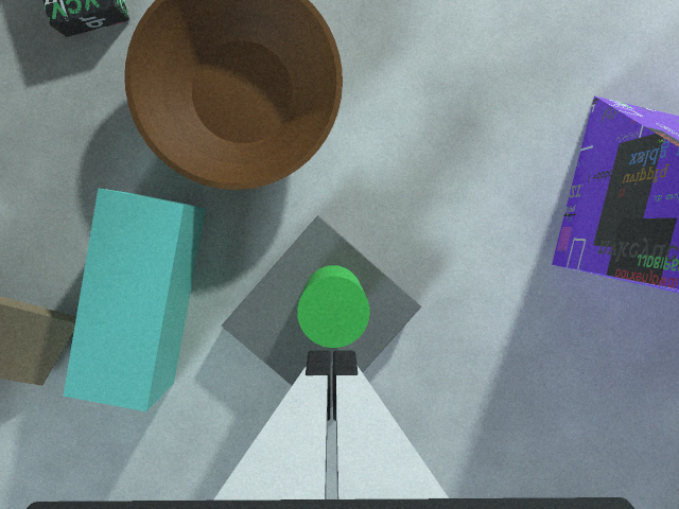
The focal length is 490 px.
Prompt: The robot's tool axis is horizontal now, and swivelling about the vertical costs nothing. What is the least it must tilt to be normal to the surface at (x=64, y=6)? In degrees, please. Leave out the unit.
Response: 90

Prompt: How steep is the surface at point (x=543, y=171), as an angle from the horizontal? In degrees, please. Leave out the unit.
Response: 0

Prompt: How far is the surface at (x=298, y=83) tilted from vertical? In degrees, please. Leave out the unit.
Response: 52

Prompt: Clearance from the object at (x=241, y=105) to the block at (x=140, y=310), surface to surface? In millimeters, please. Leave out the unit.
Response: 12

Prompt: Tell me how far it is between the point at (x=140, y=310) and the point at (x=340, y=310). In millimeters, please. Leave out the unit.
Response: 100

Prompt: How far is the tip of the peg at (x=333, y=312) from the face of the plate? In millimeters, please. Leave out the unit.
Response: 52

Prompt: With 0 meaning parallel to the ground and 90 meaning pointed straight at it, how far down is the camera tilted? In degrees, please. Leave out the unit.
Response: 86

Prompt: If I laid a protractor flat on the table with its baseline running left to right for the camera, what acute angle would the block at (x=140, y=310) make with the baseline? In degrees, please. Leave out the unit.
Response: 79

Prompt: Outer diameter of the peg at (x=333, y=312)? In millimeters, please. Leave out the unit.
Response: 31

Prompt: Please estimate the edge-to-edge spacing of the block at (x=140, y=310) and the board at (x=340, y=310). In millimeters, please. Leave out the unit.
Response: 23

